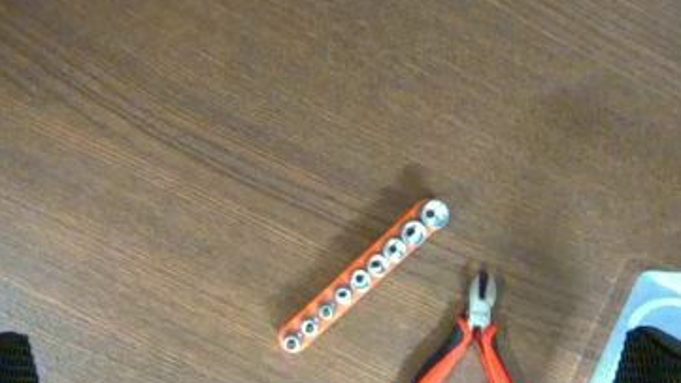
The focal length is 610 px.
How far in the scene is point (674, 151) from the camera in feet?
1.268

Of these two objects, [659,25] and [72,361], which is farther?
[659,25]

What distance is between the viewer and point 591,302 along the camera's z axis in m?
0.379

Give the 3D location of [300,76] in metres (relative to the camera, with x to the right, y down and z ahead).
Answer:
(-0.024, -0.070, 0.367)

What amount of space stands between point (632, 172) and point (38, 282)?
36.2 centimetres

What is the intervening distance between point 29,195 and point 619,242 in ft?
1.161

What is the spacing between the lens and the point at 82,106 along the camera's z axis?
13.96 inches

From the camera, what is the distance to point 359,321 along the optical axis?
14.40 inches

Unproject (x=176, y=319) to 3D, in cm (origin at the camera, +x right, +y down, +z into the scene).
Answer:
(-9.4, 7.3, 35.7)

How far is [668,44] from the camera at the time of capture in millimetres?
388

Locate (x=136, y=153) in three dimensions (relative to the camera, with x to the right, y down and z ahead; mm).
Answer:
(-119, -22, 357)

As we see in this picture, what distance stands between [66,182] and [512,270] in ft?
0.880

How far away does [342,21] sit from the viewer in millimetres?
370

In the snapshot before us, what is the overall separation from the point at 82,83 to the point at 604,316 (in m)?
0.343

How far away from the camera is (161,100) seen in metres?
0.359

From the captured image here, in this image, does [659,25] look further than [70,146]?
Yes

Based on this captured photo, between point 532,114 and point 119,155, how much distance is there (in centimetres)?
25.1

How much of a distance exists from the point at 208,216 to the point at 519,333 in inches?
7.78

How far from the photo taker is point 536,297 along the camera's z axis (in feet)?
1.233

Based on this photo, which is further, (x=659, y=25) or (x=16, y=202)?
(x=659, y=25)

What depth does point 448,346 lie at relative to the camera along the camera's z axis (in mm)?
365
